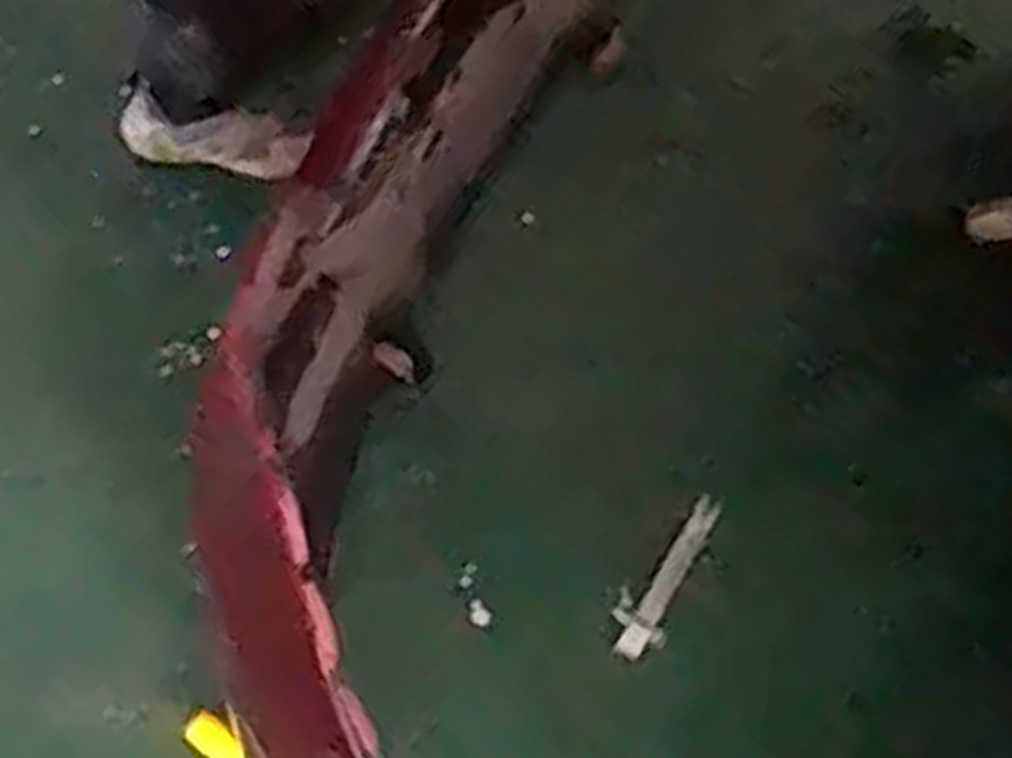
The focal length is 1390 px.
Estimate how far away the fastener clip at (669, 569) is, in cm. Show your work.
Edges: (705, 493), (620, 658)
Actual size ~ 19.7 cm
Apparent size = sqrt((705 - 620)**2 + (658 - 493)**2) = 186 px
Depth = focal length * actual size / apparent size = 1390 * 19.7 / 186 = 147.2 cm
